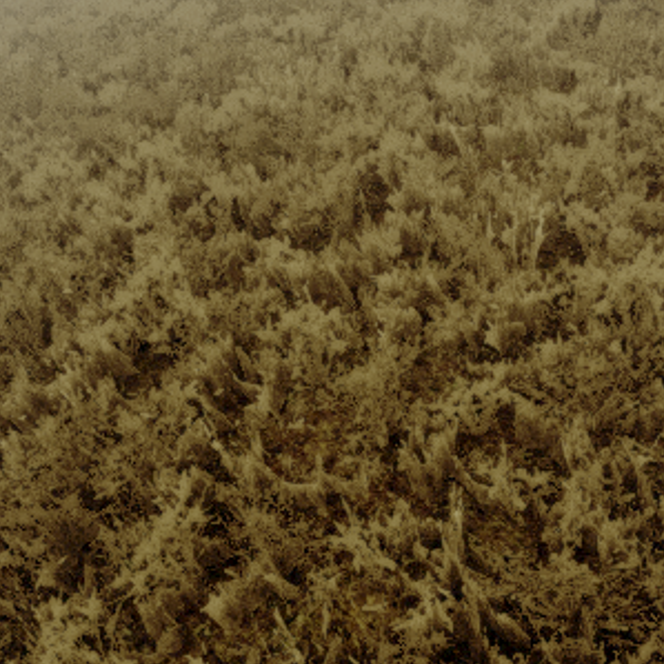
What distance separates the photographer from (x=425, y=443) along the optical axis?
427cm

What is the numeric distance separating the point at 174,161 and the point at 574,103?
333 cm

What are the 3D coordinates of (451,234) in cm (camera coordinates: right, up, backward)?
(76, 67, -479)

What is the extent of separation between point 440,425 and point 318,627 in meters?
1.20

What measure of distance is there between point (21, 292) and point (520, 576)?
3820mm

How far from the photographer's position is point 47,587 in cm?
420

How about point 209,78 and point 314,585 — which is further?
point 209,78

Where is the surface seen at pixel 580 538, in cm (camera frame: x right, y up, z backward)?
(110, -90, -370)

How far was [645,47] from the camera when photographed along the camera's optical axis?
6260 millimetres

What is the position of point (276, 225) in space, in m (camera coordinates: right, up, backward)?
(-0.48, 0.91, -5.86)

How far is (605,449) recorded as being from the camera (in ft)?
12.5

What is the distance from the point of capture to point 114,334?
497 cm

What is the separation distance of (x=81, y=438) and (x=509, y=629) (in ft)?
8.23

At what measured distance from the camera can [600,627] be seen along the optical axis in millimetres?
3409

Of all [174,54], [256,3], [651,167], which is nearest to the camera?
[651,167]

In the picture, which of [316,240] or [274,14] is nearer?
[316,240]

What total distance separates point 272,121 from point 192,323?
281 centimetres

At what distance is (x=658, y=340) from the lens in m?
4.56

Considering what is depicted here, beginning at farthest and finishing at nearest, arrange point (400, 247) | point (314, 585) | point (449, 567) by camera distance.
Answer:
point (400, 247), point (314, 585), point (449, 567)

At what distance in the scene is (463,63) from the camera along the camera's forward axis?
20.4 ft

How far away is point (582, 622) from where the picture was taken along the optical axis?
3336 millimetres

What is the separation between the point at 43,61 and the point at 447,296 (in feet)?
24.3

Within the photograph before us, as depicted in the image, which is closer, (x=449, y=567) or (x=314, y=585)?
(x=449, y=567)
